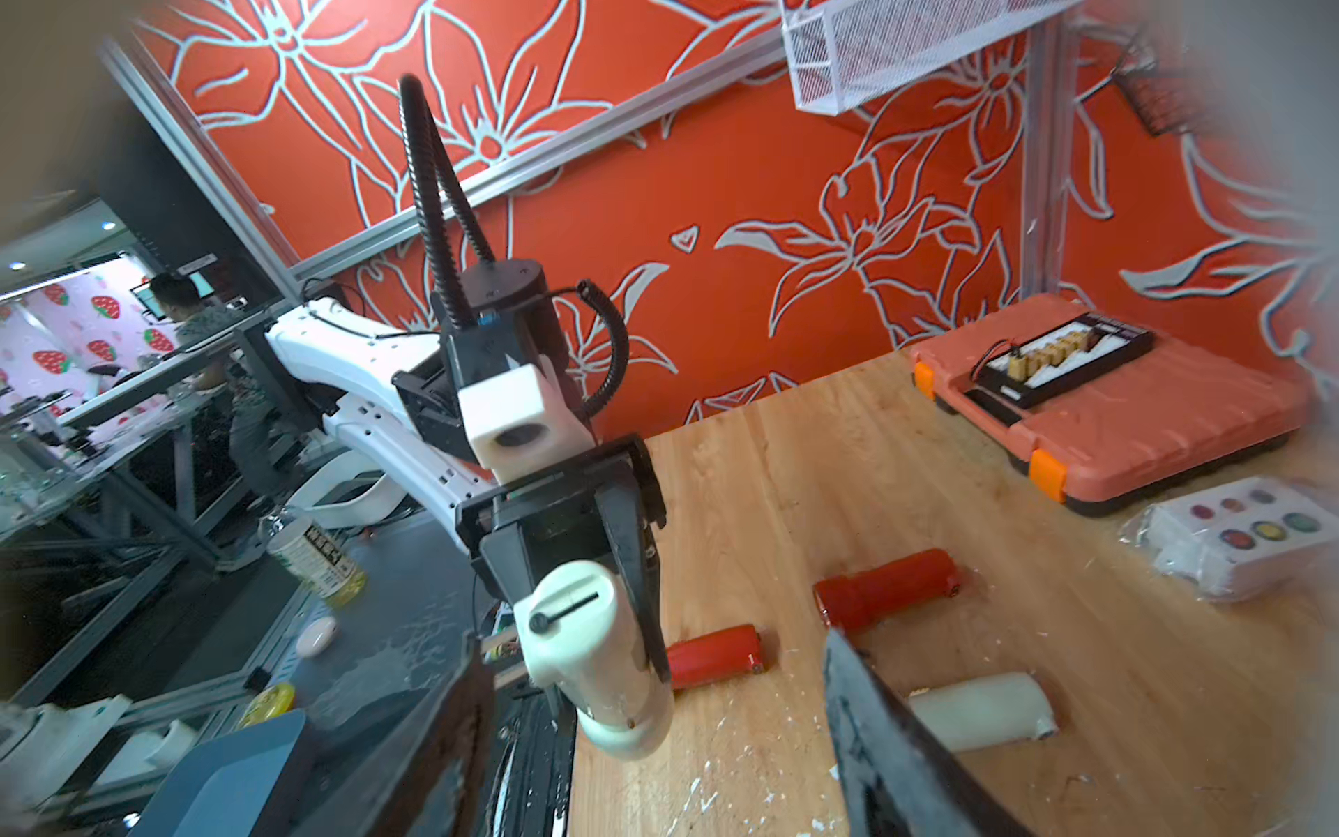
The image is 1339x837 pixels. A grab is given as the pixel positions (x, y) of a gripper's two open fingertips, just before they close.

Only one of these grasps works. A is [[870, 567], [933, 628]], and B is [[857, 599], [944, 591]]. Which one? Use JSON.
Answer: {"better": "A", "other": "too_narrow"}

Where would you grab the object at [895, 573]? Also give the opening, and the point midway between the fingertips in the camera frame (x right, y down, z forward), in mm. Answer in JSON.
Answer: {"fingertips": [[849, 572], [896, 639]], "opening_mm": 72, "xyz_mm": [200, 168, 431]}

